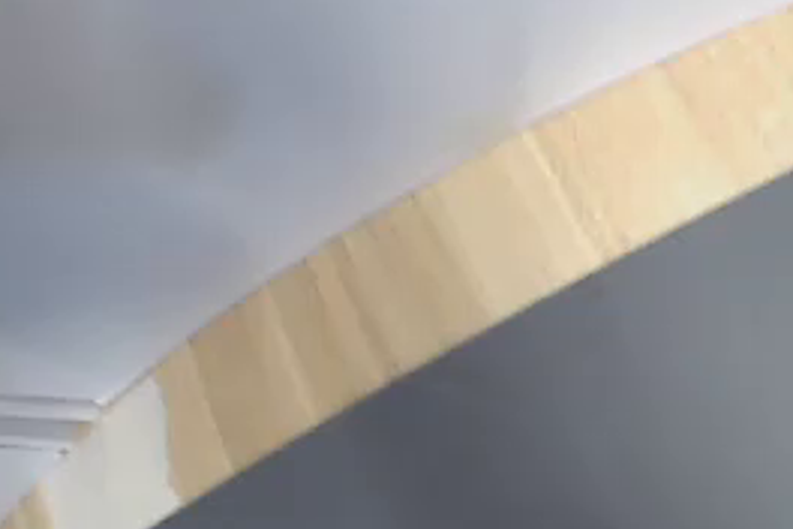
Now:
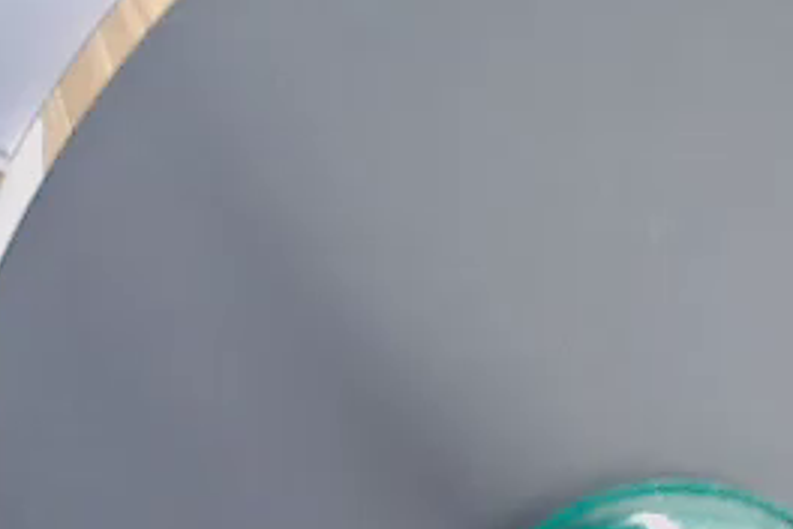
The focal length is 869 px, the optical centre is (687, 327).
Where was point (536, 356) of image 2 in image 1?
out of view
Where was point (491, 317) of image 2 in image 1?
out of view
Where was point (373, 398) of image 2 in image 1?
out of view
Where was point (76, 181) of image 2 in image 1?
out of view
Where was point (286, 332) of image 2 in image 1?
out of view
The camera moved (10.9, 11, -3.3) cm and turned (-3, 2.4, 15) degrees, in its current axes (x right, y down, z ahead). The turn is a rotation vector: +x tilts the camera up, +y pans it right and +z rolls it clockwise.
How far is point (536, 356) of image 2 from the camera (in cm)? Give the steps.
In image 1: out of view, so can't triangulate
Estimated depth ≈ 17.6 cm
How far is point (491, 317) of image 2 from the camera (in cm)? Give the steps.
In image 1: out of view, so can't triangulate
Estimated depth ≈ 17.7 cm
